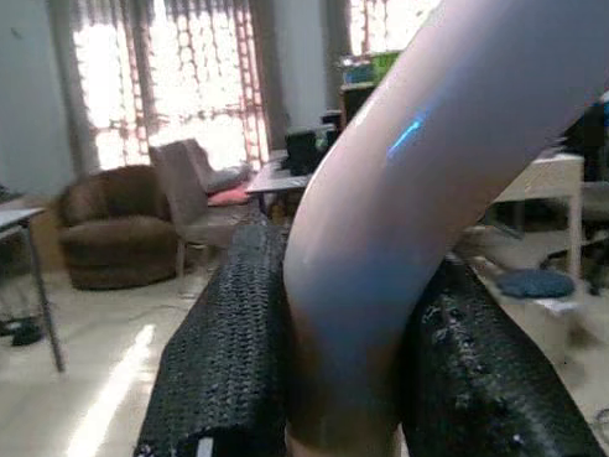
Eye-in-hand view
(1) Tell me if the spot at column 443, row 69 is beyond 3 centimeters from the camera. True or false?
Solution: true
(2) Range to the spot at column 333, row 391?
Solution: approximately 7.7 centimeters
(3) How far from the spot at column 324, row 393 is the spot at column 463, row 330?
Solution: approximately 2.4 centimeters
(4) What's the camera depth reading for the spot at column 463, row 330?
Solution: approximately 6.5 centimeters
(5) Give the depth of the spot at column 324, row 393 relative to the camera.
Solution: approximately 7.7 centimeters
